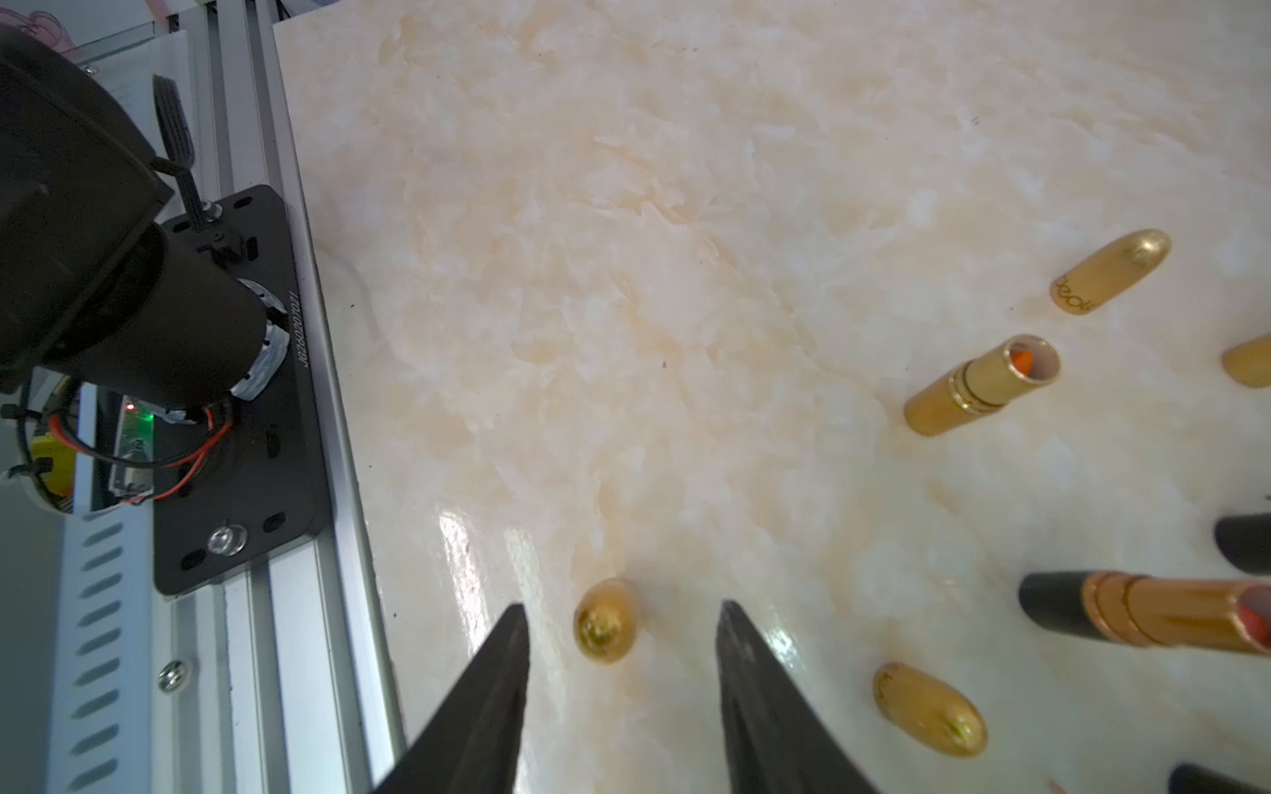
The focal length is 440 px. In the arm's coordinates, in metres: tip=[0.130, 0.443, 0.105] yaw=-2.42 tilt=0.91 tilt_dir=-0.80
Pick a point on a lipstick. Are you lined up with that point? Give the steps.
Lipstick: at (1136, 610)
Spot straight below the gripper: (627, 630)
Offset right in the picture ≈ 0.146 m
Offset up in the picture ≈ 0.005 m
Picture right, in the arm's axes = (cos(yaw), sin(yaw)) = (cos(-2.42), sin(-2.42)) = (-0.751, -0.661)
Picture up, in the arm's axes = (-sin(yaw), cos(yaw)) = (0.661, -0.751)
Move = offset right × picture right + offset up × picture up = 0.146 × (-0.751, -0.661) + 0.005 × (0.661, -0.751) = (-0.106, -0.100) m
Goal = tip + move = (0.130, 0.443) + (-0.106, -0.100) = (0.024, 0.343) m
Distance to move = √((-0.106)² + (-0.100)²) = 0.146 m
Lined up (within 0.02 m)? 0.146 ≥ 0.02, so no
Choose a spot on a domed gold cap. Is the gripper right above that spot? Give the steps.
Domed gold cap: at (929, 709)
Spot straight below the gripper: (627, 630)
Offset right in the picture ≈ 0.088 m
Offset up in the picture ≈ -0.020 m
Picture right, in the arm's axes = (cos(yaw), sin(yaw)) = (cos(-2.42), sin(-2.42)) = (-0.751, -0.661)
Picture up, in the arm's axes = (-sin(yaw), cos(yaw)) = (0.661, -0.751)
Move = offset right × picture right + offset up × picture up = 0.088 × (-0.751, -0.661) + (-0.020) × (0.661, -0.751) = (-0.079, -0.043) m
Goal = tip + move = (0.130, 0.443) + (-0.079, -0.043) = (0.051, 0.400) m
Distance to move = √((-0.079)² + (-0.043)²) = 0.090 m
Lined up (within 0.02 m)? 0.090 ≥ 0.02, so no
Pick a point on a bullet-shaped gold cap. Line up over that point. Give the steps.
Bullet-shaped gold cap: at (1114, 268)
Spot straight below the gripper: (627, 630)
Offset right in the picture ≈ 0.202 m
Offset up in the picture ≈ 0.125 m
Picture right, in the arm's axes = (cos(yaw), sin(yaw)) = (cos(-2.42), sin(-2.42)) = (-0.751, -0.661)
Picture up, in the arm's axes = (-sin(yaw), cos(yaw)) = (0.661, -0.751)
Move = offset right × picture right + offset up × picture up = 0.202 × (-0.751, -0.661) + 0.125 × (0.661, -0.751) = (-0.069, -0.227) m
Goal = tip + move = (0.130, 0.443) + (-0.069, -0.227) = (0.061, 0.216) m
Distance to move = √((-0.069)² + (-0.227)²) = 0.237 m
Already lined up (within 0.02 m)? 0.237 ≥ 0.02, so no
